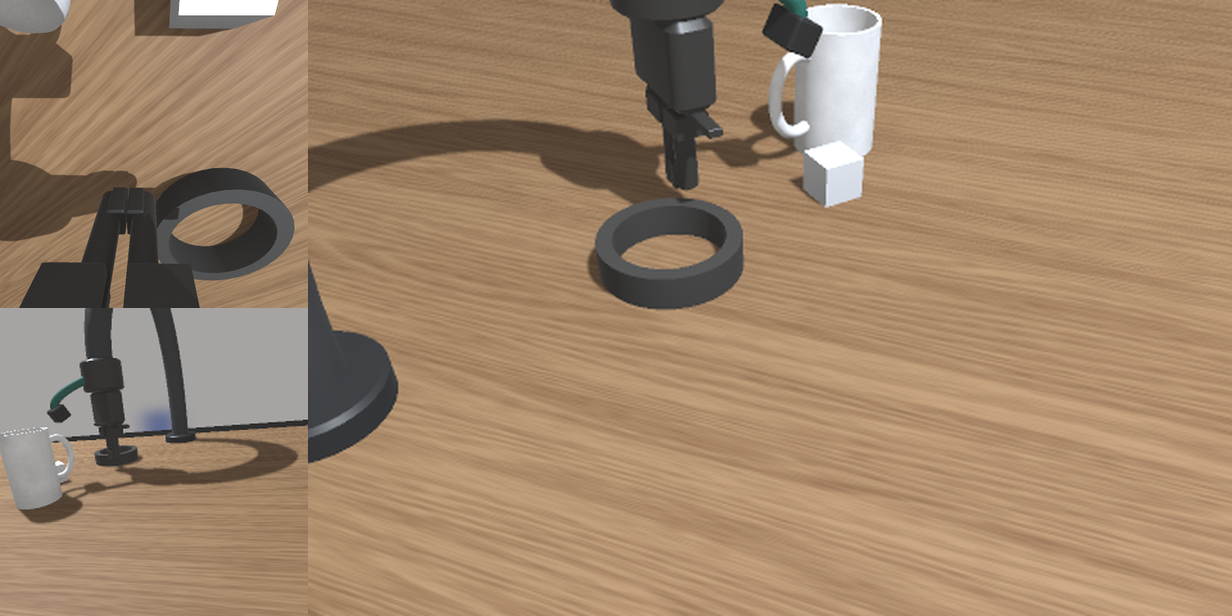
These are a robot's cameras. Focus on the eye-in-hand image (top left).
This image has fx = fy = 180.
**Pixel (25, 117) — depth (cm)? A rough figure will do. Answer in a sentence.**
Judging by eye, pixel (25, 117) is 11 centimetres from the camera.

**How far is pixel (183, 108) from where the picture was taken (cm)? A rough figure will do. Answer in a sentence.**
The distance between the lens and pixel (183, 108) is 11 centimetres.

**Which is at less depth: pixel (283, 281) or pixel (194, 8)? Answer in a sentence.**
Looking at pixel (283, 281) and pixel (194, 8), what sits nearer the lens is pixel (194, 8).

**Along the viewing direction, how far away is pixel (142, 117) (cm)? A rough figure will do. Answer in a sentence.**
Relative to the camera, pixel (142, 117) sits at a depth of 11 centimetres.

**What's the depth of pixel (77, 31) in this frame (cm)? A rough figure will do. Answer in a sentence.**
The z-distance from the camera to pixel (77, 31) is 9 centimetres.

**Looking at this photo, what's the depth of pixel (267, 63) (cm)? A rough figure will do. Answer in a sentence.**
The distance between the lens and pixel (267, 63) is 10 centimetres.

